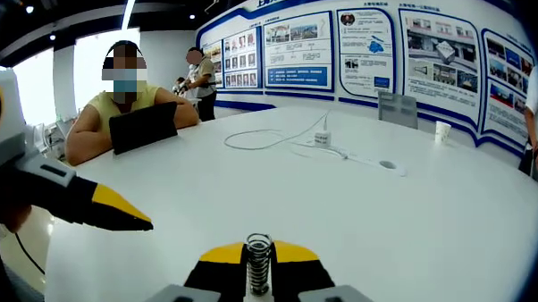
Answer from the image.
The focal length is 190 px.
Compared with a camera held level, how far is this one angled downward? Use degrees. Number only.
21
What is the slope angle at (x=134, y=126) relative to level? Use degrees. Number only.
76
